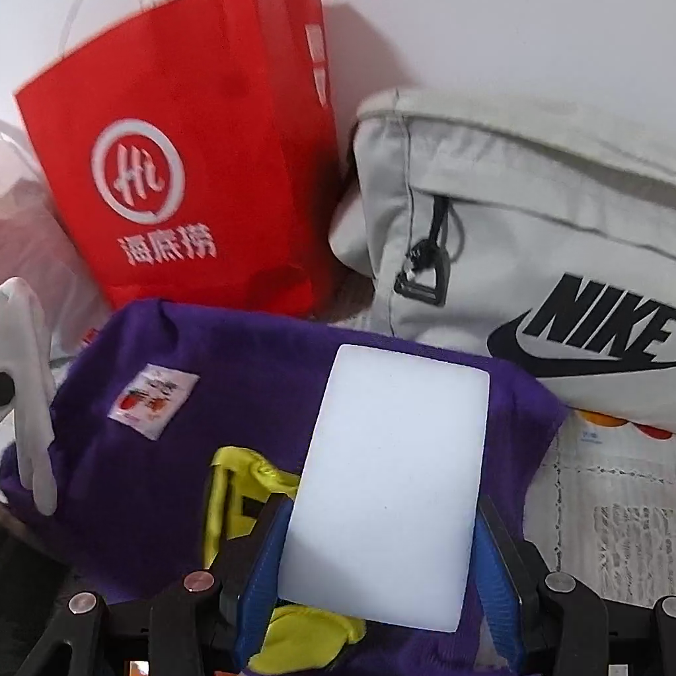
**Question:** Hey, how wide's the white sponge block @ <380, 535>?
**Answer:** About 2.0 inches.

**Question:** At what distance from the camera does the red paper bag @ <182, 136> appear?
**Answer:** About 7.7 inches.

